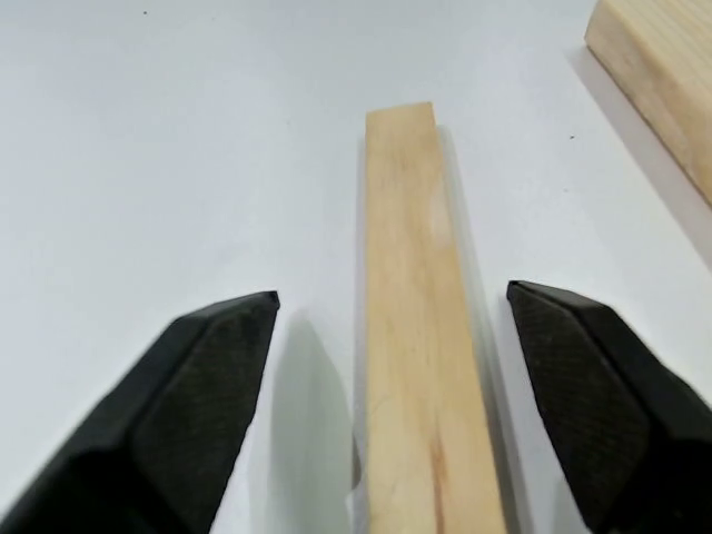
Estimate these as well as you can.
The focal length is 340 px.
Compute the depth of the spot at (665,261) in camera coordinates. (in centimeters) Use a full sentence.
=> Measured from the camera, the spot at (665,261) is 10.4 centimeters away.
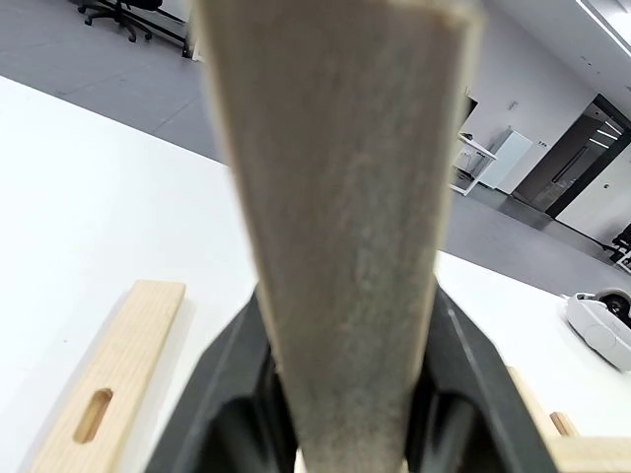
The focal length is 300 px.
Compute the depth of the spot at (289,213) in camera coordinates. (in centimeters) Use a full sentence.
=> Measured from the camera, the spot at (289,213) is 4.5 centimeters away.
